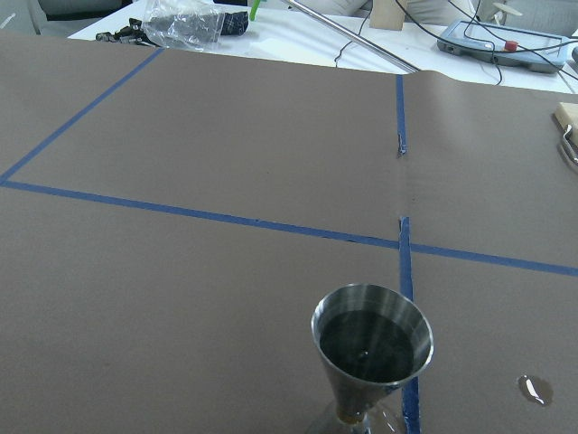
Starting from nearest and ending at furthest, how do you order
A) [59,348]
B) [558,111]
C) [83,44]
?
[59,348]
[558,111]
[83,44]

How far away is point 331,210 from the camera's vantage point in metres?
0.406

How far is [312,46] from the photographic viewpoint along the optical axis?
105.3 centimetres

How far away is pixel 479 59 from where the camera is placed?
3.363ft

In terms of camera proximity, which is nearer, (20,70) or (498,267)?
(498,267)

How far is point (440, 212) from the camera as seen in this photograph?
0.411m

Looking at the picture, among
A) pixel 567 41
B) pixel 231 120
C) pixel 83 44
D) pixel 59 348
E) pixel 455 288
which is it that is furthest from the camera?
pixel 567 41

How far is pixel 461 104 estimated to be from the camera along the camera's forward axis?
1.953 feet

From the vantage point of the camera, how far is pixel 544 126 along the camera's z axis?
1.827 ft

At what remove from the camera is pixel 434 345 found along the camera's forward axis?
296 millimetres

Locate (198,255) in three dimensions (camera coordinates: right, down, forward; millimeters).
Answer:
(-77, 30, 354)

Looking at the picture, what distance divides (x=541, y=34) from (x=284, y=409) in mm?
1226

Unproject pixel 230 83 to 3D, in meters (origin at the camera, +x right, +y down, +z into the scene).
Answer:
(-0.087, -0.200, 0.620)

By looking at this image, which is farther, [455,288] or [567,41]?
[567,41]

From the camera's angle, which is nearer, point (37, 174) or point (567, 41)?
point (37, 174)

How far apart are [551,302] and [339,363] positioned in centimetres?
22.7

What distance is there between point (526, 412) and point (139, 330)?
0.260 m

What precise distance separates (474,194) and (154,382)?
13.70 inches

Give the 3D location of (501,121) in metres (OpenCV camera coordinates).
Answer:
(0.284, -0.131, 0.561)

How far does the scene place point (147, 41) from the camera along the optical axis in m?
0.896

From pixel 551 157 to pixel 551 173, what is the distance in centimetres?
3.7

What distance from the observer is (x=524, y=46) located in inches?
39.84

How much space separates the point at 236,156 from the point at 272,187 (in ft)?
0.231
